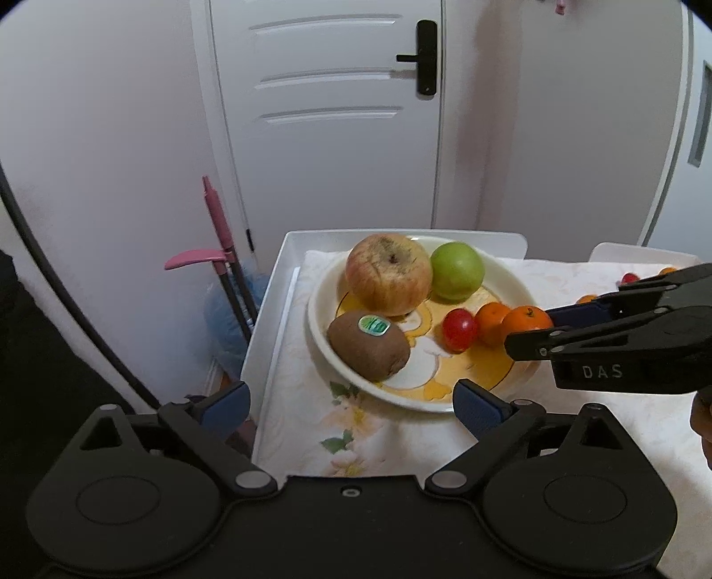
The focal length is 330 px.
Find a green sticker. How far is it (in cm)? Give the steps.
Position in the image: (372, 324)
Edges: (359, 319), (386, 330)
Span in the image = sqrt((386 - 359)^2 + (330 - 319)^2) = 29 px
Real span: about 2.0 cm
Distance = focal length * real span / span in the image = 330 * 2.0 / 29 = 22.8 cm
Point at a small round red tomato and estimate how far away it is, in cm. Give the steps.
Position in the image: (458, 324)
Edges: (459, 308), (459, 352)
Span in the image = 352 - 308 = 44 px
Real span: about 3.5 cm
Distance = focal length * real span / span in the image = 330 * 3.5 / 44 = 26.2 cm
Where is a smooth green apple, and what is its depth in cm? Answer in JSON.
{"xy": [458, 268], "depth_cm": 27.4}
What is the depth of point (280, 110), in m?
0.96
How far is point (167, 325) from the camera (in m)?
0.82
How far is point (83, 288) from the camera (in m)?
0.49
